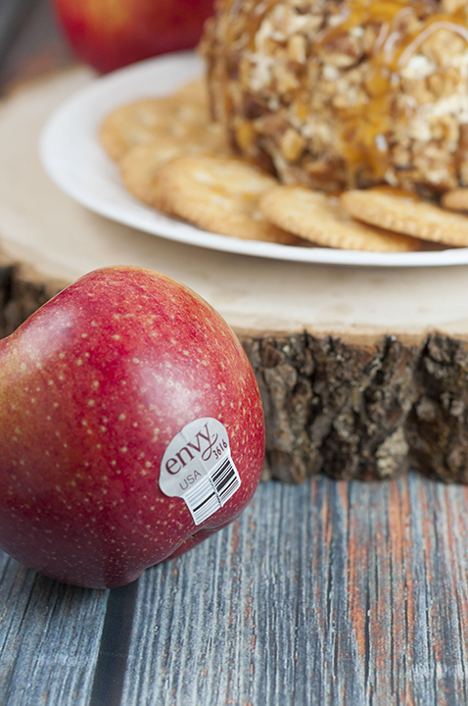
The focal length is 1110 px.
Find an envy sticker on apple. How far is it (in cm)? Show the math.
Position in the image: (200, 468)
Endpoints: (199, 419), (201, 522)
Size in pixels = √((201 − 199)² + (522 − 419)²) = 103 px
True size ≈ 2.4 cm
Distance = focal length × true size / size in pixels = 1110 × 2.4 / 103 = 25.9 cm
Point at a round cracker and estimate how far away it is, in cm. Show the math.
Position in the image: (326, 221)
Endpoints: (261, 197), (418, 248)
Size in pixels = √((418 − 261)² + (248 − 197)²) = 165 px
True size ≈ 4.7 cm
Distance = focal length × true size / size in pixels = 1110 × 4.7 / 165 = 31.6 cm
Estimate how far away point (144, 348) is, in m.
0.257
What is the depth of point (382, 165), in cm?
33.7
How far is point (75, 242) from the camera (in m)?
0.363
